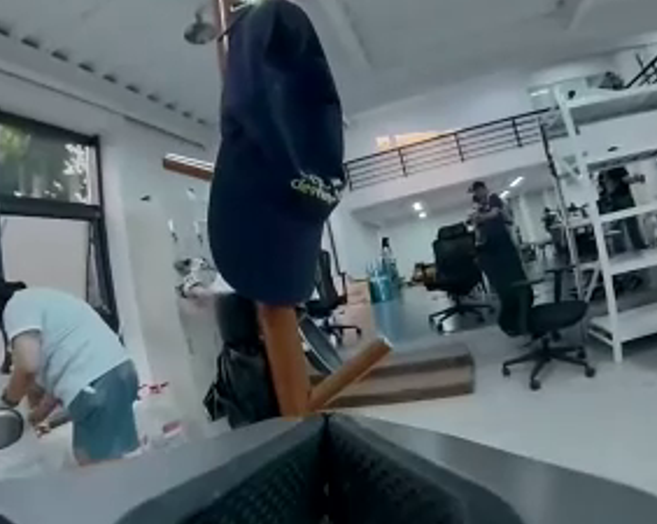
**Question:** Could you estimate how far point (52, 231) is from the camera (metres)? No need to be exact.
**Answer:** 2.2 m.

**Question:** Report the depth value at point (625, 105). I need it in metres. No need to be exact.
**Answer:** 2.1 m.

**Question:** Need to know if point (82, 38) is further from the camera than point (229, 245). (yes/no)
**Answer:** Yes.

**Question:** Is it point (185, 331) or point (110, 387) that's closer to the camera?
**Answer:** Point (110, 387).

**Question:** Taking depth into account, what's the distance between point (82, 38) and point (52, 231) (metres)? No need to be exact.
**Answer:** 1.4 m.

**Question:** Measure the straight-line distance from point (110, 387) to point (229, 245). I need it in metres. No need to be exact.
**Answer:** 1.3 m.

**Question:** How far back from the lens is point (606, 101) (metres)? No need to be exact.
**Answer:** 2.0 m.

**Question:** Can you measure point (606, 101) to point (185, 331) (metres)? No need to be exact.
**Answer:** 3.4 m.

